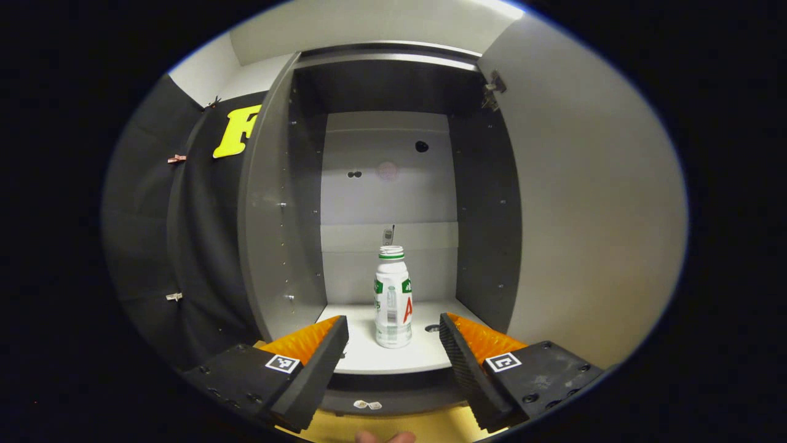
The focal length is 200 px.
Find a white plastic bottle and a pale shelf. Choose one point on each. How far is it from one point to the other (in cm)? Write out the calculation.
White plastic bottle: pixel (393, 297), depth: about 28.1 cm
Pale shelf: pixel (394, 357), depth: about 25.7 cm
Offset across the image: about 12.5 cm
Depth offset = 28.1 - 25.7 = 2.4 cm
Total distance = sqrt(offset across the image^2 + depth offset^2) = sqrt(12.5^2 + 2.4^2) = 12.7 cm
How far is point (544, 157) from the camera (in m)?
0.179
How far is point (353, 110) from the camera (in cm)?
49.8
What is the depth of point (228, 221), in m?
0.584
